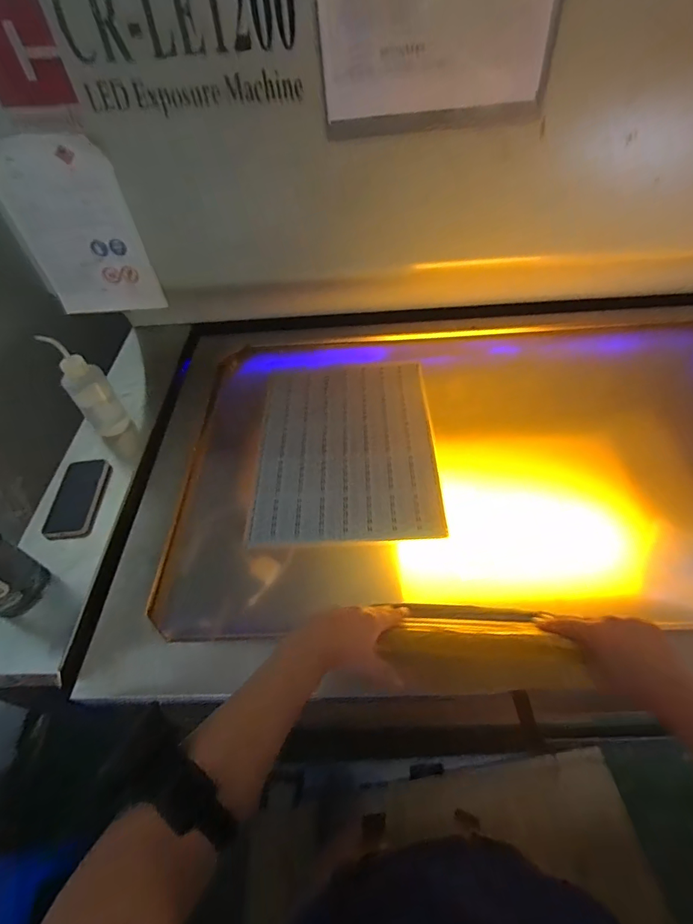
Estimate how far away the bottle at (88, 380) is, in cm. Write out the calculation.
Edge pixels: (44, 336), (117, 436)
Real size across the view ≈ 23.9 cm
Size in the image = sqrt((117 - 44)^2 + (436 - 336)^2) = 124 px
Focal length ≈ 440 px
Distance = focal length * real size / size in the image = 440 * 23.9 / 124 = 84.8 cm
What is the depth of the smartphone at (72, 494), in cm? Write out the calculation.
Edge pixels: (94, 459), (62, 539)
Real size across the view ≈ 15.6 cm
Size in the image = sqrt((94 - 62)^2 + (539 - 459)^2) = 86 px
Distance = focal length * real size / size in the image = 440 * 15.6 / 86 = 79.8 cm
